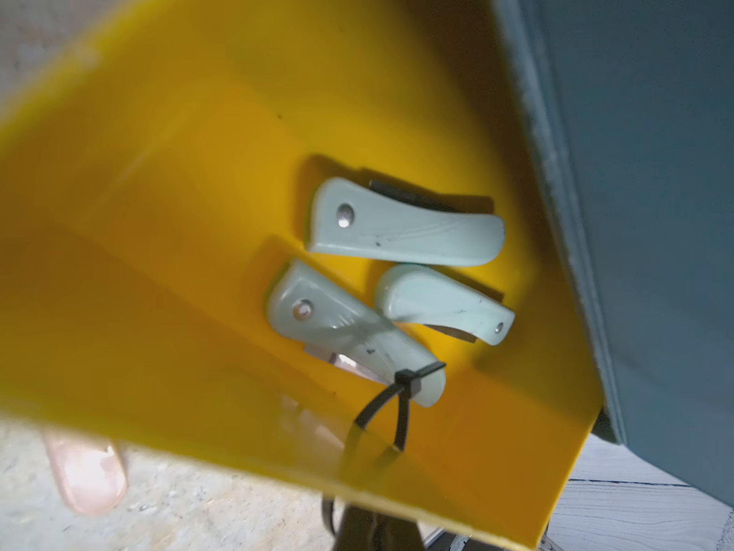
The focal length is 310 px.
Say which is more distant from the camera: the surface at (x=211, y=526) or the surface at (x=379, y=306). the surface at (x=211, y=526)
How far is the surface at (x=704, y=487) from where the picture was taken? 10.8 cm
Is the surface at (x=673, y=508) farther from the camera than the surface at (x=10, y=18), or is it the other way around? the surface at (x=673, y=508)
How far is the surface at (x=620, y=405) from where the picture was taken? 9.6 cm
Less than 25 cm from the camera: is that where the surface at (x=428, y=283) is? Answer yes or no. yes
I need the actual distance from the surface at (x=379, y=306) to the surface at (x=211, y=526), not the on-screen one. 17.6 cm
